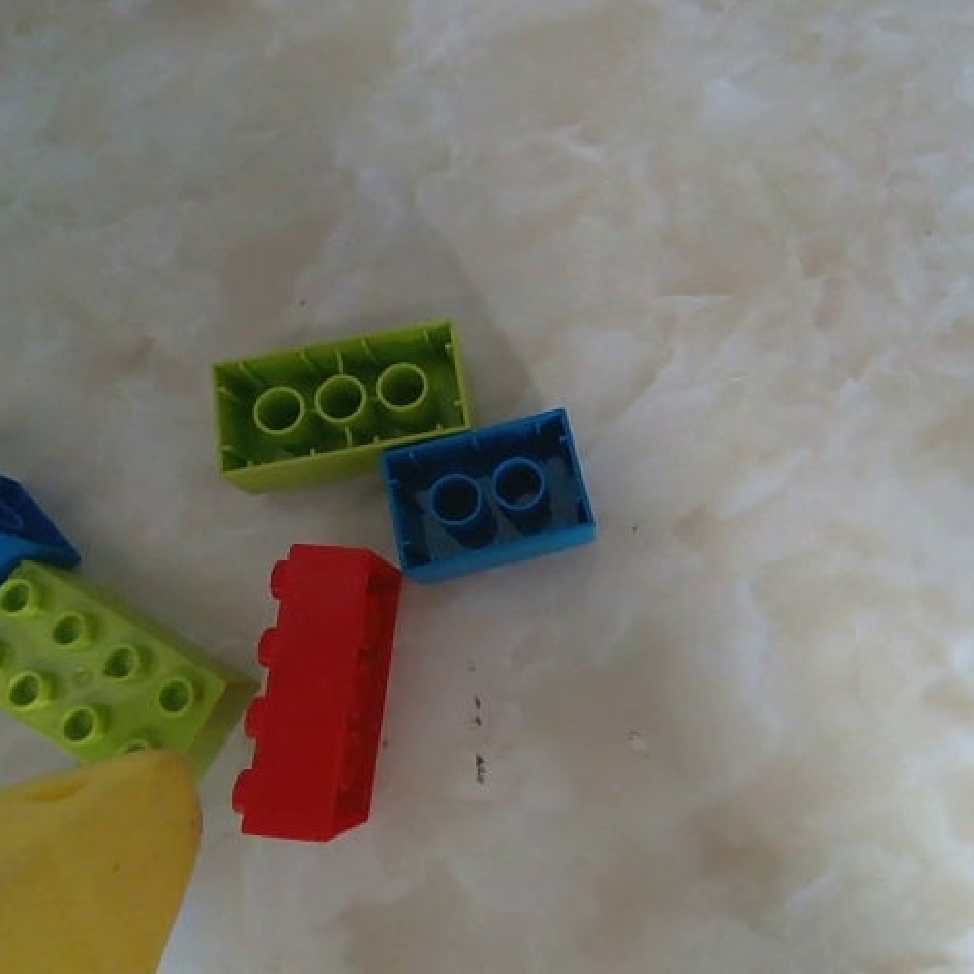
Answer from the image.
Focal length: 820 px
In the image, the sideways direction away from the lime lego near x=340, y=400 for the gripper is right.
With respect to the red lego near x=321, y=689, the upturned blue lego near x=489, y=493 is positioned to the right in the frame.
the on-screen vertical direction for getting the red lego near x=321, y=689 to the upturned blue lego near x=489, y=493 is up
